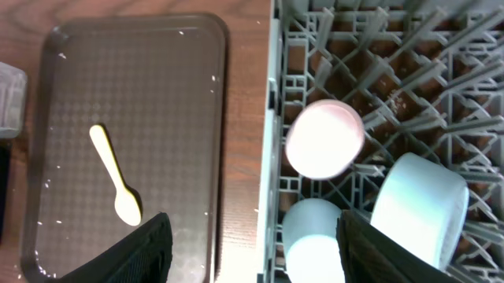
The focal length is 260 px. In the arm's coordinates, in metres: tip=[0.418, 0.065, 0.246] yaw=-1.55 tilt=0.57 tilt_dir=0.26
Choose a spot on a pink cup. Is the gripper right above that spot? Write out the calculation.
Pink cup: pixel (324, 142)
Going straight down, the gripper lands at: (276, 192)
Gap right in the image ≈ 0.044 m
Gap up in the image ≈ 0.047 m
Image right, in the arm's axes = (cos(yaw), sin(yaw)) = (cos(-1.55), sin(-1.55)) = (0.021, -1.000)
Image up, in the arm's axes = (-sin(yaw), cos(yaw)) = (1.000, 0.021)
Move = gap right · image right + gap up · image up = 0.044 · (0.021, -1.000) + 0.047 · (1.000, 0.021) = (0.048, -0.043) m
Target = tip + move = (0.418, 0.065) + (0.048, -0.043) = (0.466, 0.022) m
Distance to move = √(0.048² + (-0.043)²) = 0.064 m
Lined up (within 0.02 m)? 0.064 ≥ 0.02, so no
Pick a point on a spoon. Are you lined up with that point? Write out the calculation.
Spoon: pixel (127, 204)
Going straight down, the gripper lands at: (276, 192)
Gap right in the image ≈ -0.218 m
Gap up in the image ≈ -0.025 m
Image right, in the arm's axes = (cos(yaw), sin(yaw)) = (cos(-1.55), sin(-1.55)) = (0.021, -1.000)
Image up, in the arm's axes = (-sin(yaw), cos(yaw)) = (1.000, 0.021)
Move = gap right · image right + gap up · image up = -0.218 · (0.021, -1.000) + (-0.025) · (1.000, 0.021) = (-0.030, 0.217) m
Target = tip + move = (0.418, 0.065) + (-0.030, 0.217) = (0.388, 0.282) m
Distance to move = √((-0.030)² + 0.217²) = 0.219 m
Lined up (within 0.02 m)? 0.219 ≥ 0.02, so no
